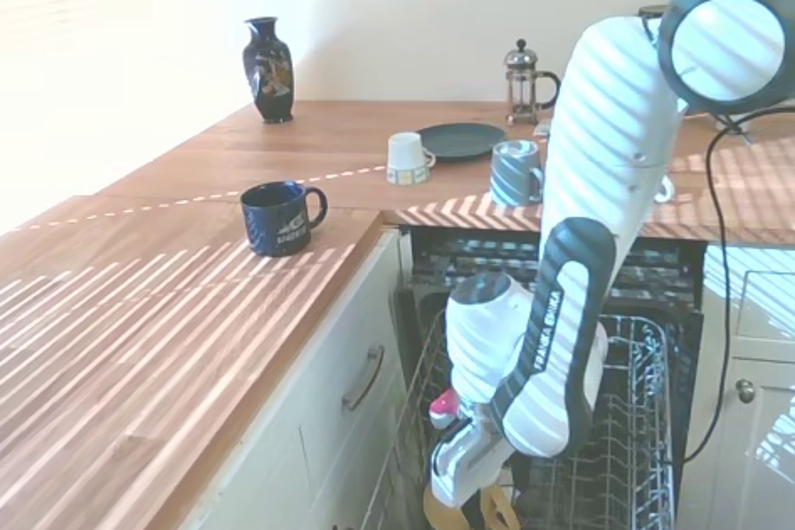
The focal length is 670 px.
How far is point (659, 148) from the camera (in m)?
0.581
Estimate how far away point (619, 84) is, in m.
0.557
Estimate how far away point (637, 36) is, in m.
0.554
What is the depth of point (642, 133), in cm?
56.8
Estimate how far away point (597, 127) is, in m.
0.575
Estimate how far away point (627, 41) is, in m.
0.553
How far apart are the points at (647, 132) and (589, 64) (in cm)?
7.6
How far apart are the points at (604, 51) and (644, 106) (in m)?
0.058
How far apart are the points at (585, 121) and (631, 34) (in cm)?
8.1
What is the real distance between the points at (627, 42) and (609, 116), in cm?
6.2
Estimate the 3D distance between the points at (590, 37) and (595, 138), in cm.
8.8
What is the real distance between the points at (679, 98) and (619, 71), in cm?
5.8
